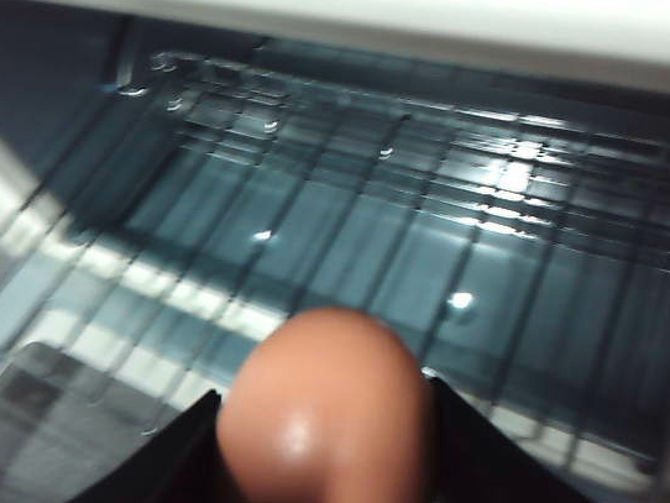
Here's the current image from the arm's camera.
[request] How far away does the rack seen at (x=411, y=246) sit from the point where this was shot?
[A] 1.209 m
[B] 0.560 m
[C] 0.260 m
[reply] [C] 0.260 m
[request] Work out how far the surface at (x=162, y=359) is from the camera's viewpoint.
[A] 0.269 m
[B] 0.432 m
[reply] [A] 0.269 m
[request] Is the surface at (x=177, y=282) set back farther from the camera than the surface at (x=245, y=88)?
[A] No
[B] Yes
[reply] [A] No
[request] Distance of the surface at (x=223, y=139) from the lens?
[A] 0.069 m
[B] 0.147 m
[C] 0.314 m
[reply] [C] 0.314 m
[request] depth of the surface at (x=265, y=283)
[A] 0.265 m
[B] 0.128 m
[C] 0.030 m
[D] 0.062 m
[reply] [A] 0.265 m
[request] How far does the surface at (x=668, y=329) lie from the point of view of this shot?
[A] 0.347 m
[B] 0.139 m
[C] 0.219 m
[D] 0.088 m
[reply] [C] 0.219 m
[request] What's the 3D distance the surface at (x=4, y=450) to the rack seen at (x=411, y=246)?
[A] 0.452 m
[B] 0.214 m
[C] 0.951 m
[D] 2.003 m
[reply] [B] 0.214 m
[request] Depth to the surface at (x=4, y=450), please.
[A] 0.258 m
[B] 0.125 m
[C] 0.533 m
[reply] [A] 0.258 m
